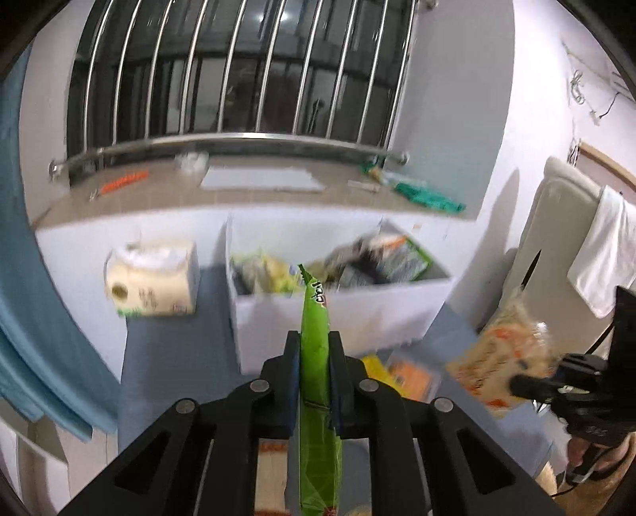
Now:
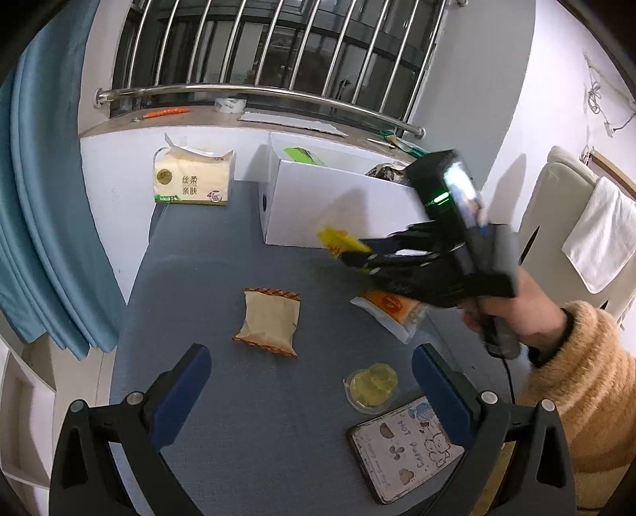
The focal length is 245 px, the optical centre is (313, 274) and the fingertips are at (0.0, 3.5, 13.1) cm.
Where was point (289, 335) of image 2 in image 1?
[281, 495]
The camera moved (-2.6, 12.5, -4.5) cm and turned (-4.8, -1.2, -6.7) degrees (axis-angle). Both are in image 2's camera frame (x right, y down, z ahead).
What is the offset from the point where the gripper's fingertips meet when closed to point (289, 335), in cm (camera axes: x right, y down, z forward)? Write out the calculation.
Same point in image 1: (281, 495)
Lens distortion: too large to triangulate
Estimated depth: about 20.6 cm
Right of the camera = (x - centre x) * depth / focal length = (289 - 313) * 20.6 / 245 = -2.0 cm
Down from the camera = (y - centre y) * depth / focal length = (335 - 274) * 20.6 / 245 = 5.1 cm
Offset = (right, down, depth) - fingertips = (-2.0, 5.1, 20.6) - (0.0, 3.5, 13.1) = (-2.0, 1.6, 7.5) cm
Would closing now pinch that exact spot? no
